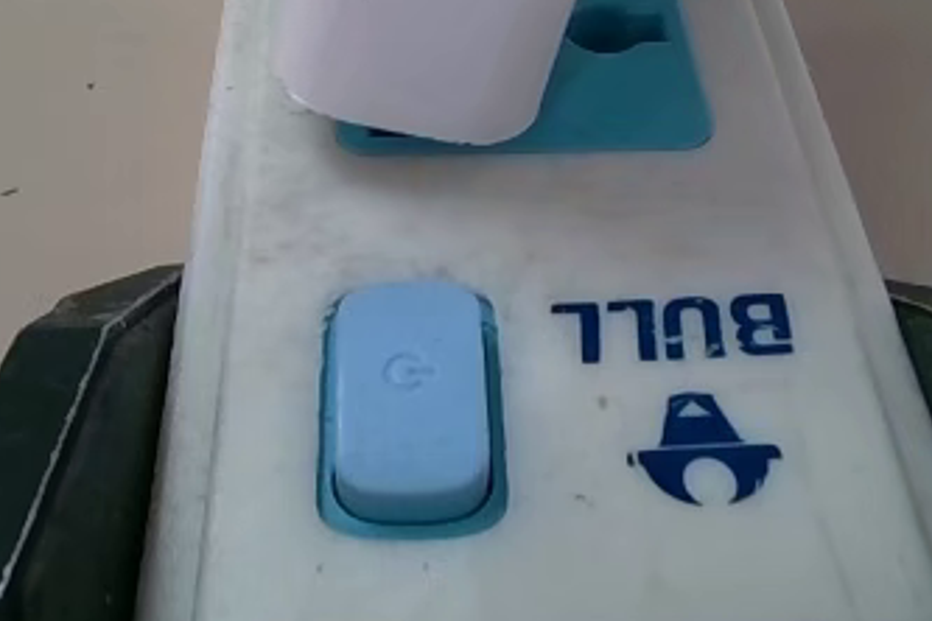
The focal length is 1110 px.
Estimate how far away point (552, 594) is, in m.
0.07
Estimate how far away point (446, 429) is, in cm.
7.6
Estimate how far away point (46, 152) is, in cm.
13.7
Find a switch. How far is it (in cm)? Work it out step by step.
Location: (407, 404)
Edge pixels: (410, 281), (410, 527)
Span in the image = 527 - 281 = 246 px
Real span: about 1.8 cm
Depth = focal length * real span / span in the image = 1110 * 1.8 / 246 = 8.1 cm
